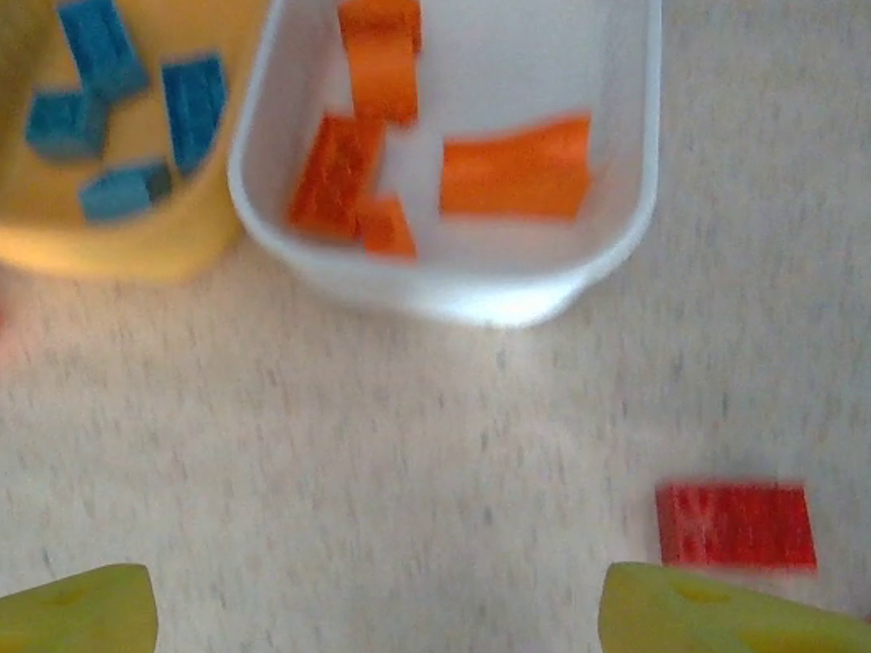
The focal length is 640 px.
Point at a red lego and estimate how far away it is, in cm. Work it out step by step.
Pixel: (716, 522)
Edges: (735, 566), (737, 481)
Apparent size = √((737 - 735)² + (566 - 481)²) = 85 px
Actual size ≈ 3.0 cm
Distance from the camera = focal length · actual size / apparent size = 640 · 3.0 / 85 = 22.6 cm
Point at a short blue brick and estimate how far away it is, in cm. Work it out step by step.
Pixel: (108, 64)
Edges: (74, 58), (128, 35)
Apparent size = √((128 - 74)² + (58 - 35)²) = 59 px
Actual size ≈ 3.1 cm
Distance from the camera = focal length · actual size / apparent size = 640 · 3.1 / 59 = 33.6 cm
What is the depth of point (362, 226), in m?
0.285
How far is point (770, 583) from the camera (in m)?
0.242
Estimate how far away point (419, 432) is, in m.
0.276
